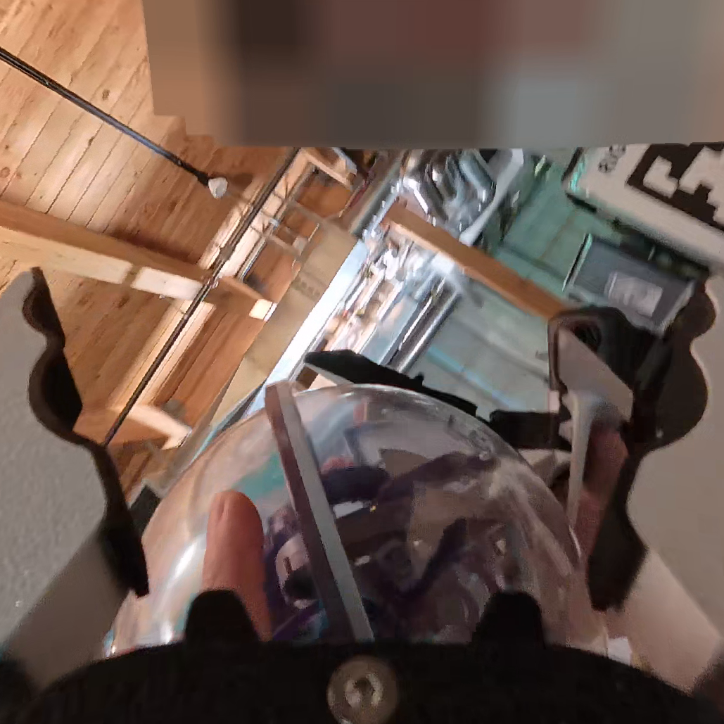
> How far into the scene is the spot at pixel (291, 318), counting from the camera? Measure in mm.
4012mm
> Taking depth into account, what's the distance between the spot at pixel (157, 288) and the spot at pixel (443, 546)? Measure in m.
3.303m
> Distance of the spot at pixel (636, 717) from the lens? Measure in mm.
52mm
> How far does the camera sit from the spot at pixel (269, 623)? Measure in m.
0.151m
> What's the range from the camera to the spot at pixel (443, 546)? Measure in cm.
16.2cm
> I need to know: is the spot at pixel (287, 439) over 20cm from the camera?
no
